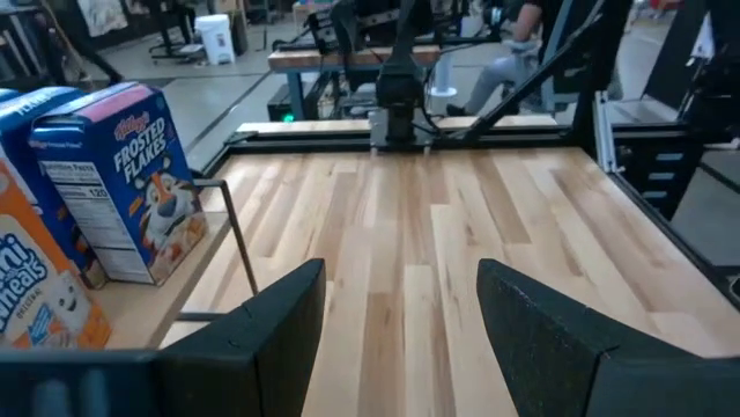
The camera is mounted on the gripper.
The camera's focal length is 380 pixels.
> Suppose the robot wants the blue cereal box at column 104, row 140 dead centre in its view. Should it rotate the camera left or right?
left
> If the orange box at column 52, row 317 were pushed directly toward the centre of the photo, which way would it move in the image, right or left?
right
